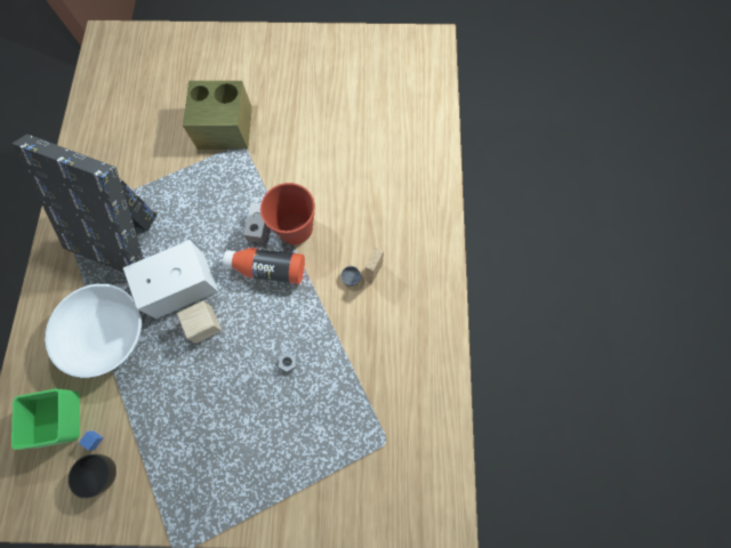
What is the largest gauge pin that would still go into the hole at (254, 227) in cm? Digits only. 1.6
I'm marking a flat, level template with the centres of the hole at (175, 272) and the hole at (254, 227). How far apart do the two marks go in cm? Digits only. 14.1
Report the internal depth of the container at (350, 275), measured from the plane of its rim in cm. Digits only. 1.0
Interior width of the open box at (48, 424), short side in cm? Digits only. 6.3
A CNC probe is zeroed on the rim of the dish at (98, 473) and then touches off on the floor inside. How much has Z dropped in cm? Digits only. 2.1
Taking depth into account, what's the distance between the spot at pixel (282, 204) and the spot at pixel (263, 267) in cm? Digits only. 11.8
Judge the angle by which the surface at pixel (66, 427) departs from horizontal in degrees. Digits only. 90
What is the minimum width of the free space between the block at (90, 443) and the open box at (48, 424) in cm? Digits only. 1.3
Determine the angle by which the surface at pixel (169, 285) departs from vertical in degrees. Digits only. 90
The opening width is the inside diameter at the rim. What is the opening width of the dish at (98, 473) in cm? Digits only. 5.7
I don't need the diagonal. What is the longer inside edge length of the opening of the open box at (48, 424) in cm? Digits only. 7.1
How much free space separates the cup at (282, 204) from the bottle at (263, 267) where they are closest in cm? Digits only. 2.1
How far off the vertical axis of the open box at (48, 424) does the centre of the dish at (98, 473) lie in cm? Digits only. 11.2
